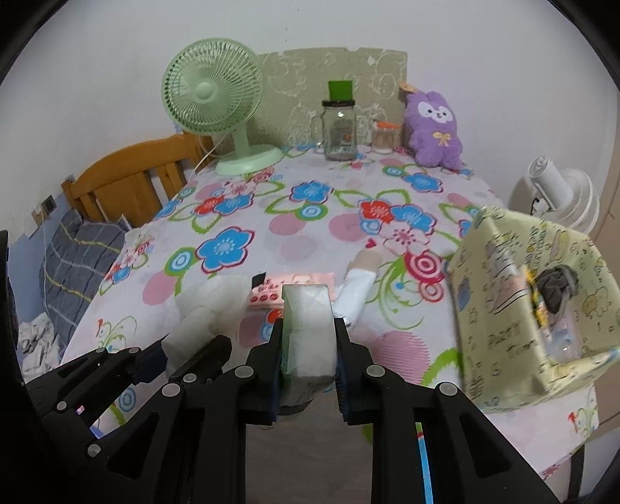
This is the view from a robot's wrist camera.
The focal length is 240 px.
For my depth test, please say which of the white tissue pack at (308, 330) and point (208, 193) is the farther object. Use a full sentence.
Measured from the camera, the farther of the white tissue pack at (308, 330) and point (208, 193) is point (208, 193).
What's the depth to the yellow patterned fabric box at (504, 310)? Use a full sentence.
Looking through the camera, the yellow patterned fabric box at (504, 310) is about 11.5 cm away.
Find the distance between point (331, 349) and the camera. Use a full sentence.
The distance between the camera and point (331, 349) comes out to 9.0 cm.
